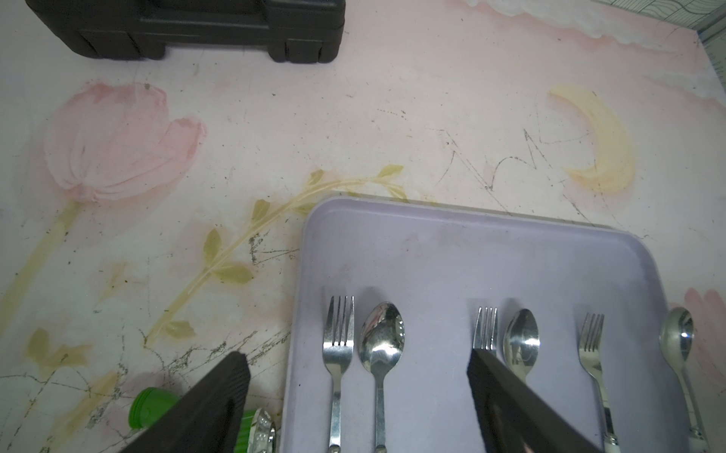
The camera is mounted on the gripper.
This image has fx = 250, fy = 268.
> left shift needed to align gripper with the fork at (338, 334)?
yes
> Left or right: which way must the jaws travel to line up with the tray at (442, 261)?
right
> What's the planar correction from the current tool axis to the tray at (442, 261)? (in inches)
right: 3.1 inches; down: 2.0 inches
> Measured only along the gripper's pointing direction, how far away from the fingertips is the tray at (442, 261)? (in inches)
about 5.3 inches
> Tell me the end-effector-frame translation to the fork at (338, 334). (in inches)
left: 0.6 inches; down: 3.0 inches; forward: 3.1 inches
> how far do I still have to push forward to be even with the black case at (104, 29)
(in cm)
about 17.7 centimeters
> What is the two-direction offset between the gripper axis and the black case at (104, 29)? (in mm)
left: 198 millimeters; up: 124 millimeters
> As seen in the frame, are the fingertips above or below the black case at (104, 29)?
below
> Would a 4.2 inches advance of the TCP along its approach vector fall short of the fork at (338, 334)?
no
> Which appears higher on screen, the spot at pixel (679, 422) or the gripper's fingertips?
the gripper's fingertips
